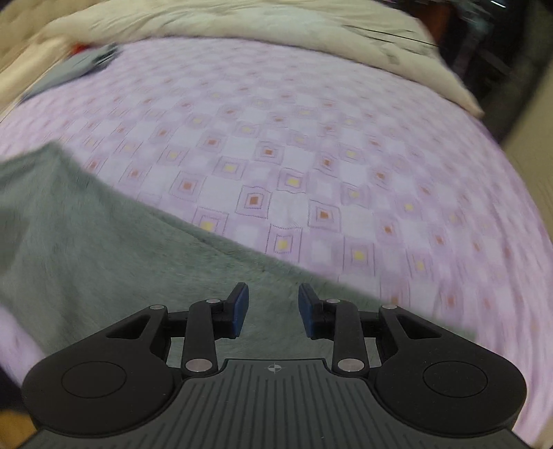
the cream duvet seen at [241, 20] depth from viewpoint: 58.9 cm
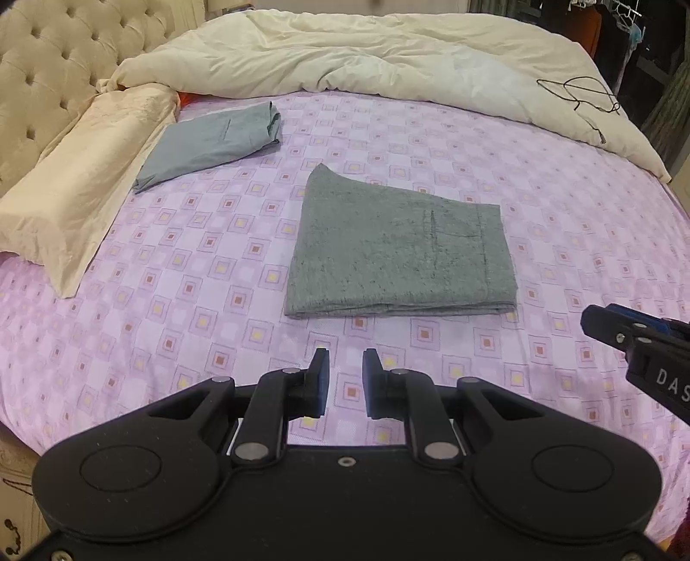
the pink patterned bed sheet seen at [194, 302] depth from viewpoint: 37.9 cm
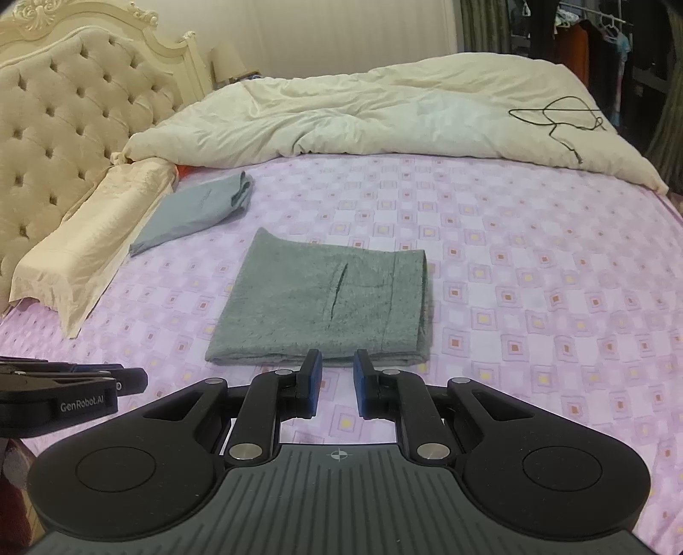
the spot at pixel [177, 358] depth from viewpoint: 42.6 cm
